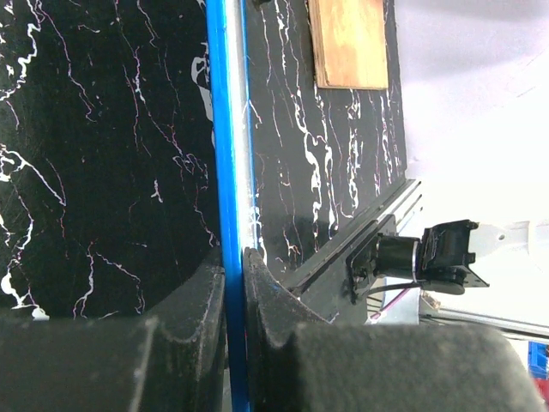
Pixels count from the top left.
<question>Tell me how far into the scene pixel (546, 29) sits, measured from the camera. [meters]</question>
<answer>Estimated at 0.614m.</answer>
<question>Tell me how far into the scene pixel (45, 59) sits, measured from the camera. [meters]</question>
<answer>Estimated at 0.178m.</answer>
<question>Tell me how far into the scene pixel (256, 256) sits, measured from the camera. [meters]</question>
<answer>Estimated at 0.127m.</answer>
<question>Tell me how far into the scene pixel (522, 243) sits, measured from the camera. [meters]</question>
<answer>Estimated at 0.433m.</answer>
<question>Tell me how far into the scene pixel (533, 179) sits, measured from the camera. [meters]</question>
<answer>Estimated at 0.693m.</answer>
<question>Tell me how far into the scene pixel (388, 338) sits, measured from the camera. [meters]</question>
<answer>Estimated at 0.033m.</answer>
